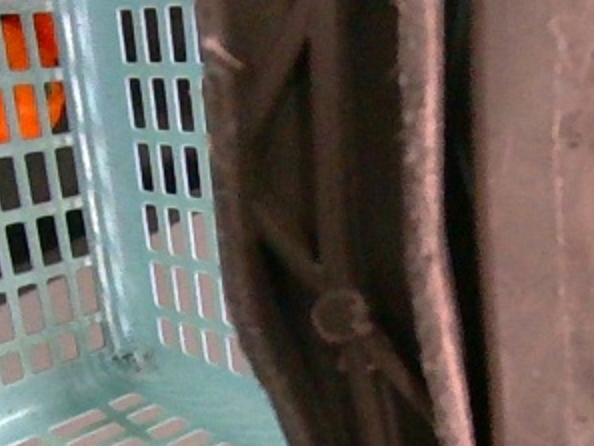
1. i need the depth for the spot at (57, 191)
36 centimeters
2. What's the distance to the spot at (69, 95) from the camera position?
36 centimeters
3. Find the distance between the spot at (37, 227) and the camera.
36 centimeters
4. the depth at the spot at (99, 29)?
35 centimeters
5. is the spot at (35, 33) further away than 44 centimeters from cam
no
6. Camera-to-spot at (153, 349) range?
38 centimeters
